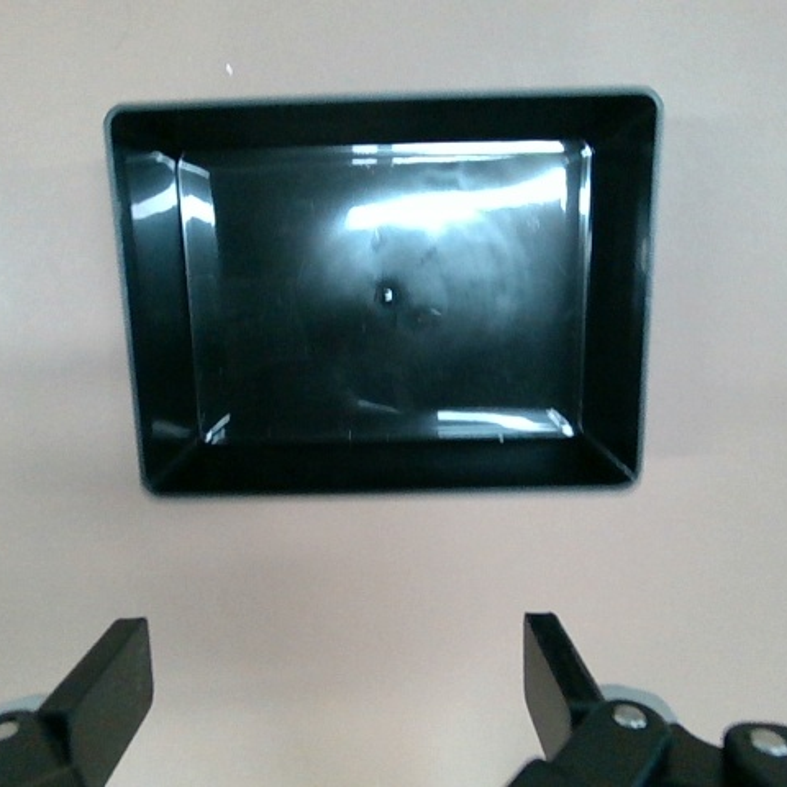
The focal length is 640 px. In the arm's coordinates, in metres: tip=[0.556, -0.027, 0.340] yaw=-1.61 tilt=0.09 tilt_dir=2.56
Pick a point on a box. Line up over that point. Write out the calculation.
Box: at (614, 295)
Where the gripper would land: (382, 388)
Error right in the picture: about 0.161 m
Error up in the picture: about 0.072 m
Picture right, in the arm's axes = (cos(yaw), sin(yaw)) = (cos(-1.61), sin(-1.61)) = (-0.039, -0.999)
Picture up, in the arm's axes = (-sin(yaw), cos(yaw)) = (0.999, -0.039)
Move = error right * picture right + error up * picture up = 0.161 * (-0.039, -0.999) + 0.072 * (0.999, -0.039) = (0.066, -0.164) m
Target = tip + move = (0.556, -0.027) + (0.066, -0.164) = (0.622, -0.191) m
Length of the move = sqrt(0.066^2 + (-0.164)^2) = 0.177 m
Lined up to begin with (within 0.02 m)? 0.177 >= 0.02, so no
